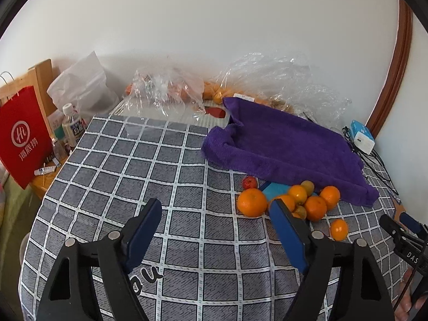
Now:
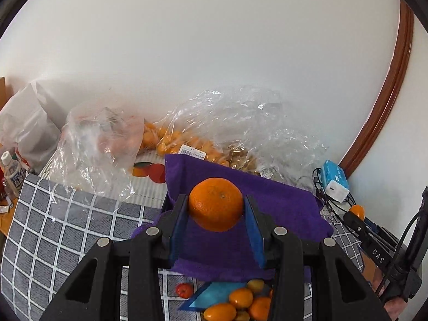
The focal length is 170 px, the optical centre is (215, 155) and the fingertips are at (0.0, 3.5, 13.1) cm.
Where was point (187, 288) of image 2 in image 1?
[253, 179]
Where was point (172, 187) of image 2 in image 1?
[233, 114]
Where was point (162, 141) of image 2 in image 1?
[218, 91]
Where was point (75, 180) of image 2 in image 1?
[147, 113]
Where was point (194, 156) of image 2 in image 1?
[245, 99]
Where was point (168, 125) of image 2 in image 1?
[222, 80]
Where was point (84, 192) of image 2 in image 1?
[156, 120]
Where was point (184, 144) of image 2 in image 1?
[236, 93]
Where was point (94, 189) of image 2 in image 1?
[166, 117]
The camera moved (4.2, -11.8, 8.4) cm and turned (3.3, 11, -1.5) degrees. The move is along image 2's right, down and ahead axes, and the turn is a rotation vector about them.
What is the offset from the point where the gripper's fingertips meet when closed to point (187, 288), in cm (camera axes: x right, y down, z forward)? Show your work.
Same point in image 1: (253, 179)
Lens distortion: too large to triangulate
Depth by eye ≈ 16.2 cm
Right of the camera ≈ -3.5 cm
Down from the camera ≈ 16.7 cm
Offset = (right, down, depth) - fingertips = (-3.5, 16.7, 16.2) - (0.0, 3.5, 13.1) = (-3.5, 13.2, 3.1) cm
Would closing now pinch that exact spot? no
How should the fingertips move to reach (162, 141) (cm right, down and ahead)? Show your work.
Same point in image 1: (218, 91)
Lens distortion: too large to triangulate
Depth by eye ≈ 35.3 cm
Right of the camera ≈ -11.5 cm
Down from the camera ≈ -3.1 cm
Offset = (right, down, depth) - fingertips = (-11.5, -3.1, 35.3) - (0.0, 3.5, 13.1) = (-11.5, -6.6, 22.2) cm
Would closing now pinch that exact spot? no
